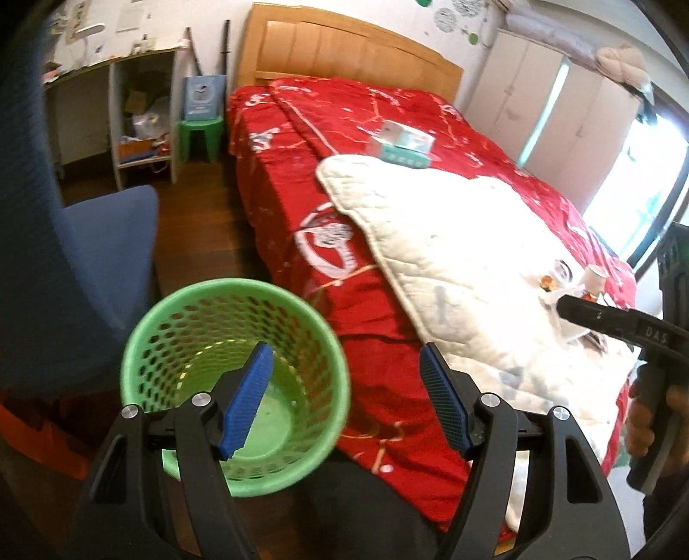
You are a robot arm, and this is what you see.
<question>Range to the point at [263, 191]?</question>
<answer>24.9 in from the camera.</answer>
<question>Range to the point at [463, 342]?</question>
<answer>10.8 in from the camera.</answer>
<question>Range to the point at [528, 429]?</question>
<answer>2.4 in from the camera.</answer>
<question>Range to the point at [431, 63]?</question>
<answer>59.9 in from the camera.</answer>
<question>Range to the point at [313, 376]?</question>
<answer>14.7 in from the camera.</answer>
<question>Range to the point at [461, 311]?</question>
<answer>11.4 in from the camera.</answer>
